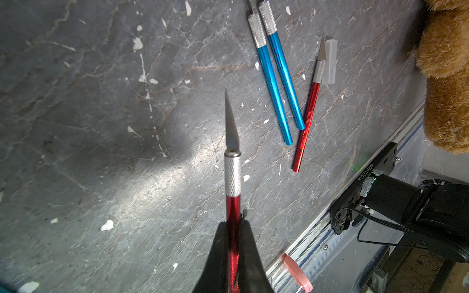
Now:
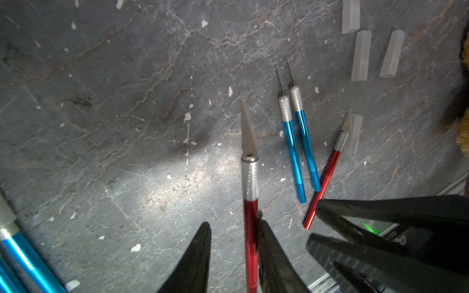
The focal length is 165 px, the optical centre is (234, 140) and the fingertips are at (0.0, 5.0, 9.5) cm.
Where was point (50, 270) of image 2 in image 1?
out of view
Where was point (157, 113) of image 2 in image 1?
[92, 38]
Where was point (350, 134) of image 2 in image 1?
[327, 63]
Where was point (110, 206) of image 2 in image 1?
[55, 178]
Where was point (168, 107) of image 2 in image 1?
[106, 30]
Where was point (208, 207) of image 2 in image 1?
[188, 162]
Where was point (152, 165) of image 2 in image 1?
[103, 115]
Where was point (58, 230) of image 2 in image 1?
out of view
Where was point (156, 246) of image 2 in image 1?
[133, 219]
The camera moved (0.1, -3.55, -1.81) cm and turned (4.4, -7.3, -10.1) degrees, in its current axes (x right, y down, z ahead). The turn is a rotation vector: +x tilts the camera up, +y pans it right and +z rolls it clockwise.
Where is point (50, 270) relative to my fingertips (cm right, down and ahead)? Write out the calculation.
In image 1: out of view, so can't triangulate
Depth by eye ≈ 11.9 cm
Right of the camera ≈ -13.3 cm
Down from the camera ≈ 8.9 cm
Offset = (right, down, depth) − fingertips = (-13.3, 8.9, 11.9) − (0.0, 5.0, 9.5) = (-13.3, 3.9, 2.4) cm
Between the fingers? no
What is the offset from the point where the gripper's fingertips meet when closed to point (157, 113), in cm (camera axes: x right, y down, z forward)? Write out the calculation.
In image 1: (92, 38)
Lens distortion: small
Corrected for the turn = (92, 38) rotated by (-4.4, 7.3, 10.1) degrees = (146, 44)
Shift in y = 44 − 113 = -69 px
Pixels from centre = 44 − 140 = -96 px
Depth = (focal length × move down − pixels from centre × move ahead) ÷ shift = (165 × (-3.55) − (-96) × (-1.81)) ÷ (-69) = (-585.75 − 173.76) ÷ (-69) = -759.51 ÷ (-69) = 11.0 cm
Right of the camera = (x − centre x) × depth ÷ focal length = (157 − 234) × 11.0 ÷ 165 = -5.1 cm
Down from the camera = (y − centre y) × depth ÷ focal length = (113 − 140) × 11.0 ÷ 165 = -1.8 cm
Offset = (right, down, depth) − fingertips = (-5.1, -1.8, 11.0) − (0.0, 5.0, 9.5) = (-5.1, -6.8, 1.5) cm
Between the fingers? no
